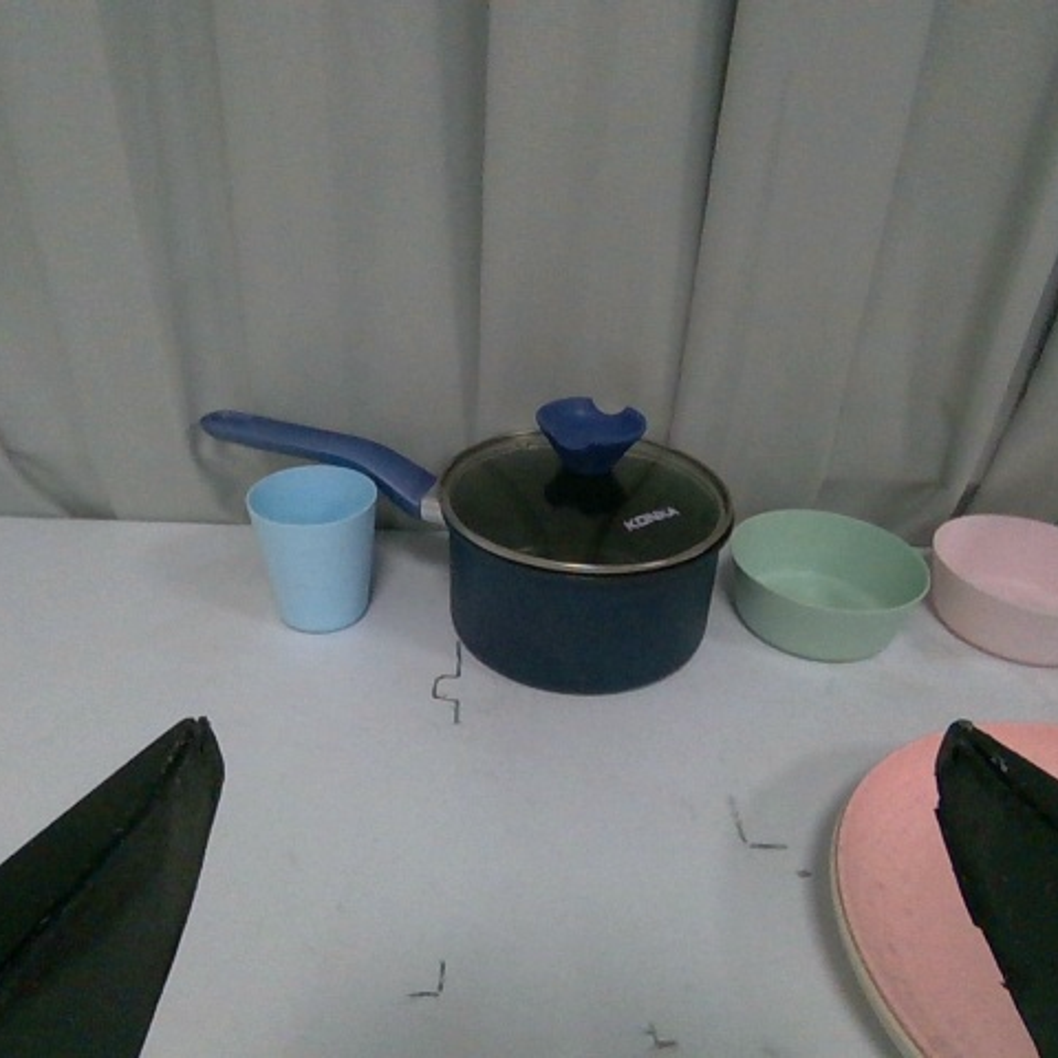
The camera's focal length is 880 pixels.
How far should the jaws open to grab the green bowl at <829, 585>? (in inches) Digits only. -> 4.6
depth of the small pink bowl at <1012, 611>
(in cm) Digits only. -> 51.4
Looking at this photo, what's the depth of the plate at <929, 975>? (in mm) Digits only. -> 341
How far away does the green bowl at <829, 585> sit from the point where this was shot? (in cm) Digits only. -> 59.2
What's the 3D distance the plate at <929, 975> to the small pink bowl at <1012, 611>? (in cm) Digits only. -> 25.6
